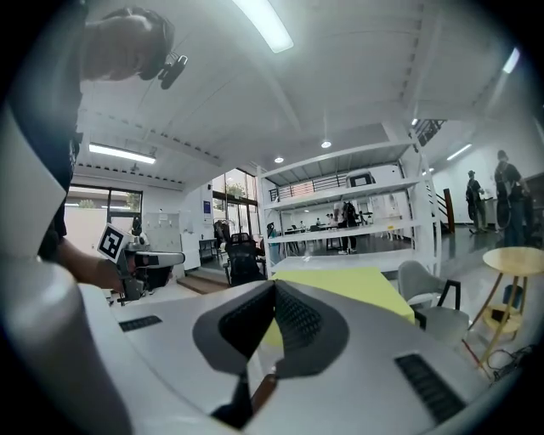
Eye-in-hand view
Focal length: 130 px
pixel (232, 162)/pixel (177, 183) farther from lens	pixel (177, 183)
range to pixel (352, 176)	1.3 m
pixel (353, 281) ↔ pixel (224, 143) distance	2.9 m
pixel (222, 163) depth (from camera)	2.9 m
pixel (218, 169) depth estimate	3.0 m
nearer to lens (pixel (353, 281) / pixel (224, 143))	pixel (353, 281)
